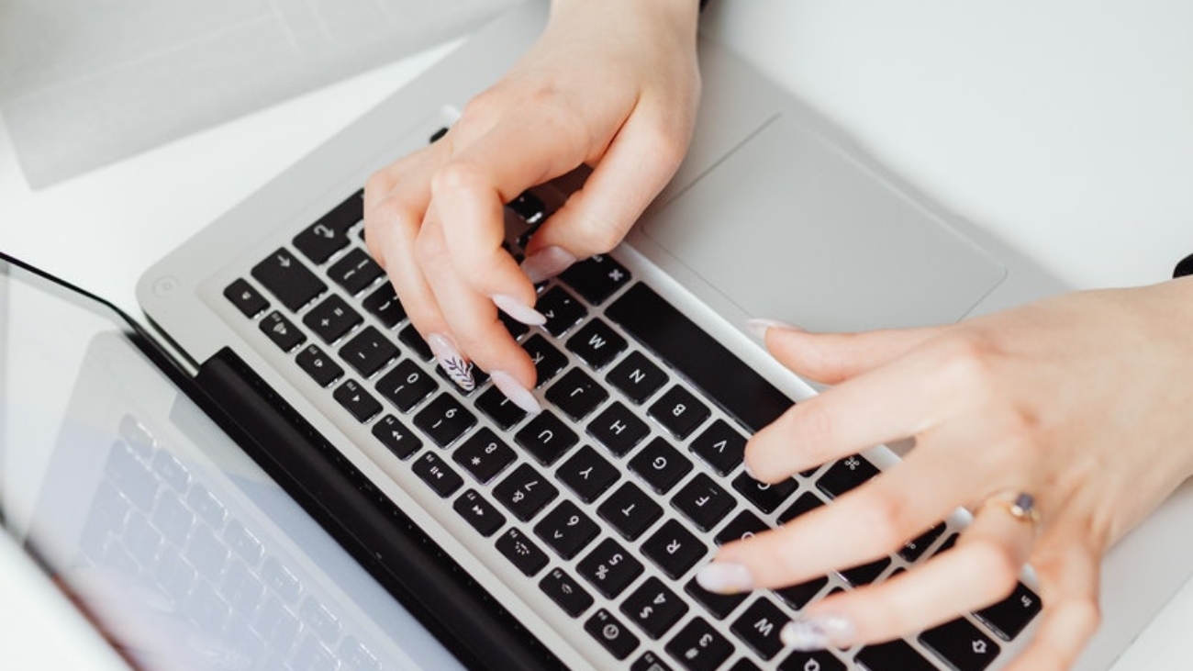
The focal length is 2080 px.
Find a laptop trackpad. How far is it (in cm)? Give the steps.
Position in the image: (819, 238)
Opposite edges: (672, 202), (994, 285)
Apparent size = √((994 − 672)² + (285 − 202)²) = 333 px
True size ≈ 12.0 cm
Distance = focal length × true size / apparent size = 2080 × 12.0 / 333 = 75.0 cm
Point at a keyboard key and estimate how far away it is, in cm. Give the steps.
Position in the image: (698, 356)
Opposite edges: (617, 298), (776, 416)
Apparent size = √((776 − 617)² + (416 − 298)²) = 198 px
True size ≈ 6.9 cm
Distance = focal length × true size / apparent size = 2080 × 6.9 / 198 = 72.5 cm
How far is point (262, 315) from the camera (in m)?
0.740
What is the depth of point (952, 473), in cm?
64.3
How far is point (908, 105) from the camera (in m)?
0.782
